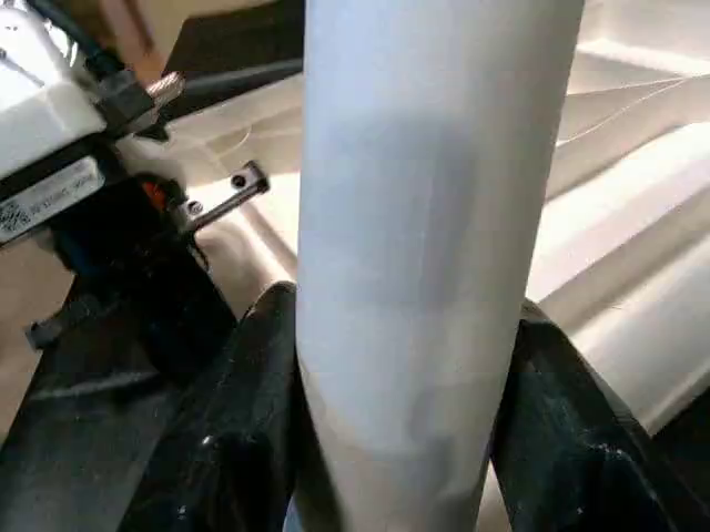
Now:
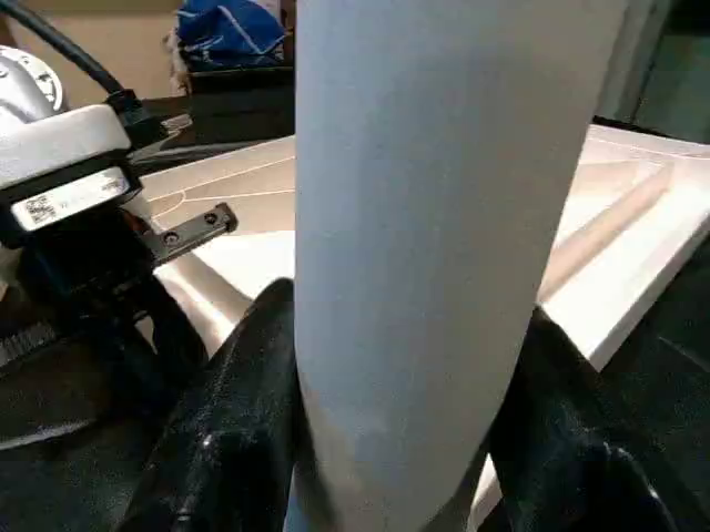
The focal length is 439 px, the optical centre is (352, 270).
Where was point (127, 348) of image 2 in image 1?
[172, 314]
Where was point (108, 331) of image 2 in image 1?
[154, 298]
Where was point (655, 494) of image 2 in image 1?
on the gripper
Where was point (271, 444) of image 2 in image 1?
on the gripper
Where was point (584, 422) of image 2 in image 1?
on the gripper
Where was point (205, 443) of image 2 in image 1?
on the gripper
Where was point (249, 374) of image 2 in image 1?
on the gripper
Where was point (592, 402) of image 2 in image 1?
on the gripper
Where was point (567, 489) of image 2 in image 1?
on the gripper
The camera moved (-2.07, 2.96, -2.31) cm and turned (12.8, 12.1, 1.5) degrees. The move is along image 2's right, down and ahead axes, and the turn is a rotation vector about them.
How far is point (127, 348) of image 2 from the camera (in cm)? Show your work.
Same point in image 1: (172, 314)
Lens distortion: small
Corrected for the turn = (172, 314) rotated by (-12.8, -12.1, -1.5) degrees = (40, 437)
Parallax in y = 437 − 348 = 89 px
Pixels from centre = 437 − 270 = 167 px
Depth = (focal length × move down − pixels from centre × move ahead) ÷ parallax = (439 × 2.96 − 167 × (-2.31)) ÷ 89 = (1299.44 − (-385.77)) ÷ 89 = 1685.21 ÷ 89 = 18.9 cm
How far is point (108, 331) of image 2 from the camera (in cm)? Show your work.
Same point in image 1: (154, 298)
Lens distortion: small
Corrected for the turn = (154, 298) rotated by (-12.8, -12.1, -1.5) degrees = (18, 419)
Parallax in x = 18 − 108 = -90 px
Pixels from centre = 18 − 352 = -334 px
Depth = (focal length × move right − pixels from centre × move ahead) ÷ parallax = (439 × (-2.07) − (-334) × (-2.31)) ÷ (-90) = (-908.73 − 771.54) ÷ (-90) = -1680.27 ÷ (-90) = 18.7 cm
